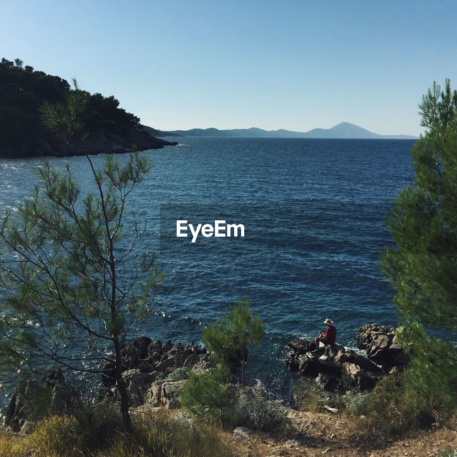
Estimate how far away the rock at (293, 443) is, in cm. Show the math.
Edge pixels: (285, 443), (300, 443)
Actual span ≈ 32.5 cm
Span in pixels = 300 - 285 = 15 px
Focal length ≈ 390 px
Distance from the camera = focal length × actual span / span in pixels = 390 × 32.5 / 15 = 845.0 cm
